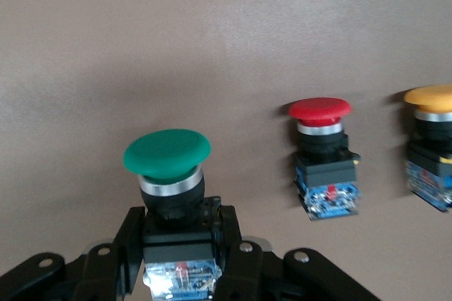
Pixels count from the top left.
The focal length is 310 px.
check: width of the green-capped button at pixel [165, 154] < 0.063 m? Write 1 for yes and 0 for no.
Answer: 1
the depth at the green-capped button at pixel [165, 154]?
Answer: Roughly 0.13 m.
